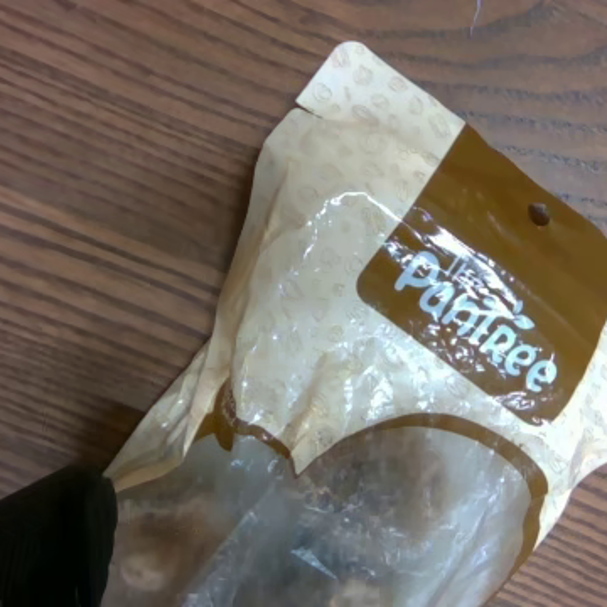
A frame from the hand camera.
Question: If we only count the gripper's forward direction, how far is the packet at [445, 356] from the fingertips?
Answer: approx. 0.060 m

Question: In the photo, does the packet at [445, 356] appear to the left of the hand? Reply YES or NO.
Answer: NO

